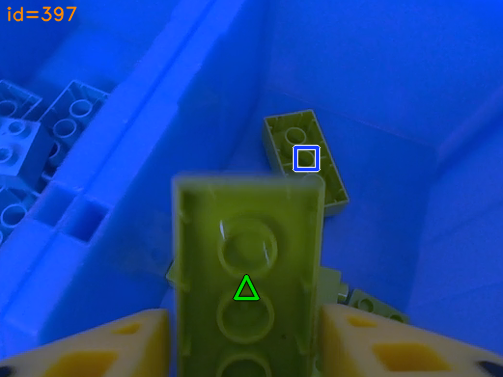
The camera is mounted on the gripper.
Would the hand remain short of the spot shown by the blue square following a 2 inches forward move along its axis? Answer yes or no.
Yes.

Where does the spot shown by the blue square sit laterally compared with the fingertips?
Right by 1.5 inches.

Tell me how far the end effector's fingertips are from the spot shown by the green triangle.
0.5 inches.

